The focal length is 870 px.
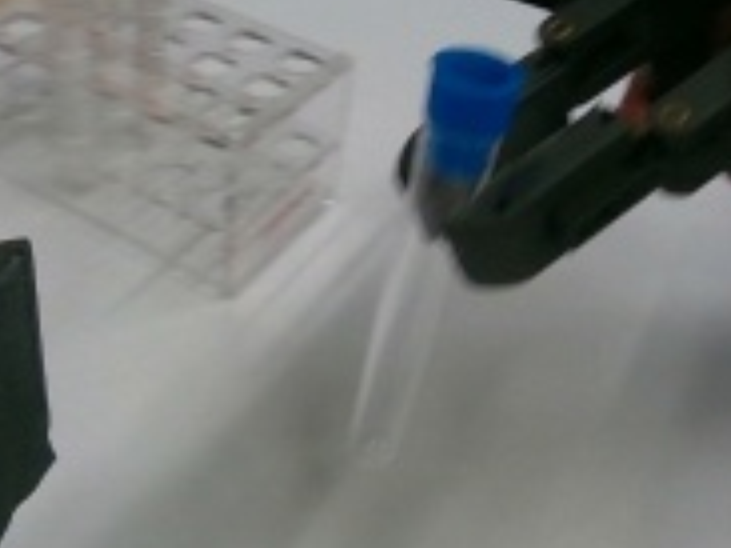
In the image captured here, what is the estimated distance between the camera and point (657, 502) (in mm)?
291

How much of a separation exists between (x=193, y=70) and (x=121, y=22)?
0.135 feet

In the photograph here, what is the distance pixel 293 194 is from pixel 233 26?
73 mm

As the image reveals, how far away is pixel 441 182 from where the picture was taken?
0.527 ft

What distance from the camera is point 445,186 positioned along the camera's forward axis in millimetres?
162

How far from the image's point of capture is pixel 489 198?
16.5 centimetres

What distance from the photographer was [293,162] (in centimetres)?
33.9

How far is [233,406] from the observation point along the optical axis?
0.975ft

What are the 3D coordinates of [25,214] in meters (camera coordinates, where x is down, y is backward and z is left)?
(-0.025, -0.354, 0.139)

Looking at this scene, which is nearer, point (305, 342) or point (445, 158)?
point (445, 158)

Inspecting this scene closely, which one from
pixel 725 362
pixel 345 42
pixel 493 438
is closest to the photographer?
pixel 493 438

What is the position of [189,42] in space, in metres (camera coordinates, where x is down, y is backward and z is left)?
(-0.091, -0.338, 0.069)

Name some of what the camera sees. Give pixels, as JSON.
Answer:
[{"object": "clear rack", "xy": [165, 130]}]

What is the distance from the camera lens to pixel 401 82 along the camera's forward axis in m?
0.47

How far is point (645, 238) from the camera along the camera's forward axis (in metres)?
0.40

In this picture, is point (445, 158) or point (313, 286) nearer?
point (445, 158)

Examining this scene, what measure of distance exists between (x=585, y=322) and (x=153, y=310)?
0.17 m

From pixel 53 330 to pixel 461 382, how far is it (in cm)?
14.8
